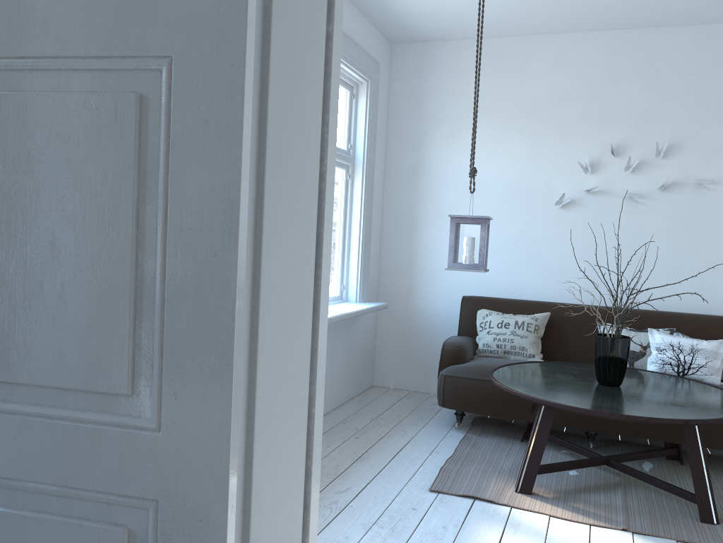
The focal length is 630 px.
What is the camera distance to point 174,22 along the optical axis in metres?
0.98

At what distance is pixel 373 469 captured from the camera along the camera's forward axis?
3.33m

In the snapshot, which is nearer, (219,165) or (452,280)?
(219,165)

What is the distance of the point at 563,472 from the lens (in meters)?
3.43

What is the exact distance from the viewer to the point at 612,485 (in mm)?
3284

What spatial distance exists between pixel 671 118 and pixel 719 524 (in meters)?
2.78

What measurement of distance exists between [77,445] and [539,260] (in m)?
4.14

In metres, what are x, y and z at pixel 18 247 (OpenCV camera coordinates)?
(-0.58, -0.06, 1.06)

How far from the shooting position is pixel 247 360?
1.07 metres

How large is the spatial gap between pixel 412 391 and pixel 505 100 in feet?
7.90

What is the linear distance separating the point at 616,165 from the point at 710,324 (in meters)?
1.27

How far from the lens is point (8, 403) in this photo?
1.09 meters

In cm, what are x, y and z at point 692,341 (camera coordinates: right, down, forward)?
(208, 37, 394)

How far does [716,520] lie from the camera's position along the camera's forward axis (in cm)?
286

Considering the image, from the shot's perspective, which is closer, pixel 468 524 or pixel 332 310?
pixel 468 524

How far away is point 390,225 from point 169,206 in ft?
13.8

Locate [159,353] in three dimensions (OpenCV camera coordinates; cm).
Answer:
(-33, 12, 102)

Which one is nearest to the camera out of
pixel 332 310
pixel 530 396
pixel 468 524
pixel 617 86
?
pixel 468 524

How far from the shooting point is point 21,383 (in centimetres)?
107

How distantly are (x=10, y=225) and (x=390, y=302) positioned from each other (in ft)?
13.8

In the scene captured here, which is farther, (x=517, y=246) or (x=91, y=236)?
(x=517, y=246)

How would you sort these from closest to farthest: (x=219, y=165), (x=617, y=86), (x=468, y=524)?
(x=219, y=165), (x=468, y=524), (x=617, y=86)

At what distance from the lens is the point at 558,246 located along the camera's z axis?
15.4ft
